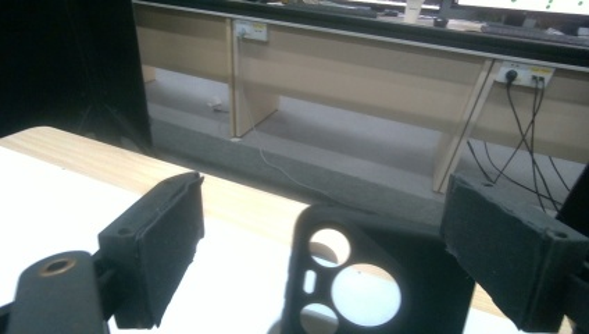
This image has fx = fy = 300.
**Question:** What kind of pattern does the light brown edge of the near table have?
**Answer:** A wood grain pattern.

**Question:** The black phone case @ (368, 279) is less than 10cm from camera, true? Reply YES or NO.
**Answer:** NO.

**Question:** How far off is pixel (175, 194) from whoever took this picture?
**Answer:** About 8.0cm.

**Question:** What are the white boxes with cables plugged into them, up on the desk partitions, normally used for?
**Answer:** They are power outlets, used to supply electricity to plugged-in devices.

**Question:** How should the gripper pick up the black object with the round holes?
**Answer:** Gently, by its outer edges.

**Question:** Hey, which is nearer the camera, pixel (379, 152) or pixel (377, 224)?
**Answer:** Pixel (377, 224).

